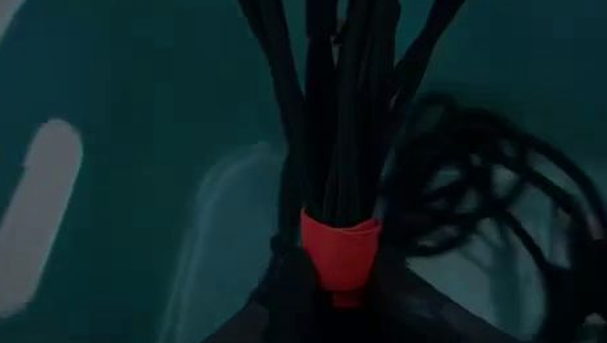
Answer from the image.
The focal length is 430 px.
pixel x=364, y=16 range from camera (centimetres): 8.6
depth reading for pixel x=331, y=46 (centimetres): 8.8
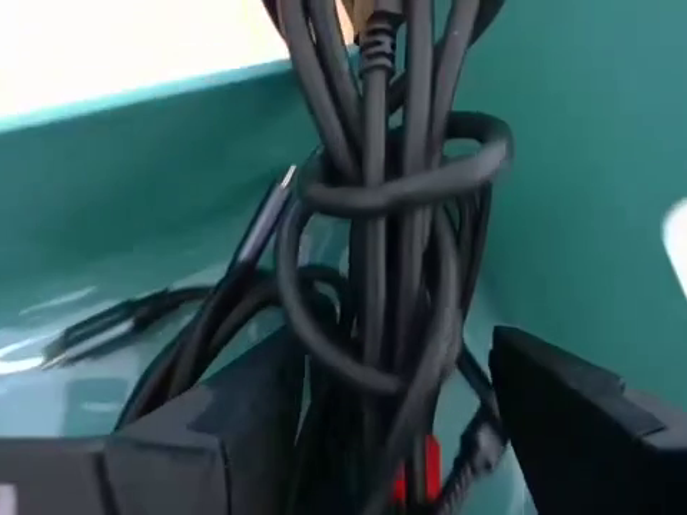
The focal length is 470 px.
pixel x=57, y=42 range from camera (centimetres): 15.9
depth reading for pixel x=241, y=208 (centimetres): 15.7
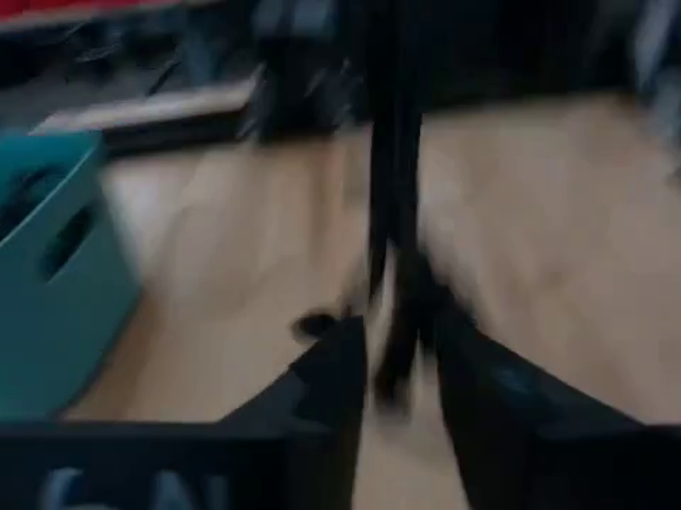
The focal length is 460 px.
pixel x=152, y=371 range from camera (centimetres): 31.0
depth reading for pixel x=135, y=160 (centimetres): 56.7
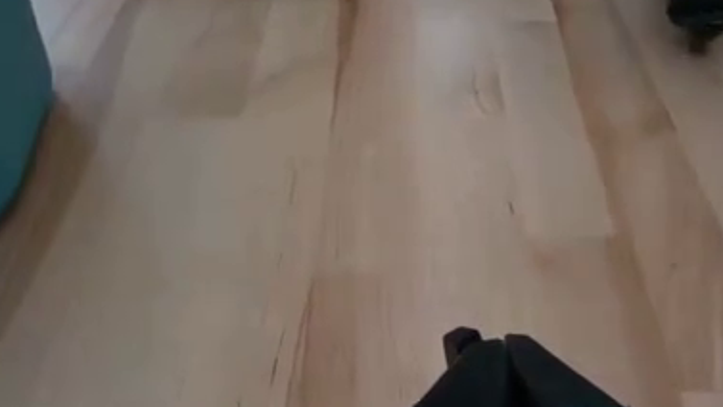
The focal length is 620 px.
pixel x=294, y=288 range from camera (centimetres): 25.6
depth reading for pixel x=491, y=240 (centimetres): 27.0
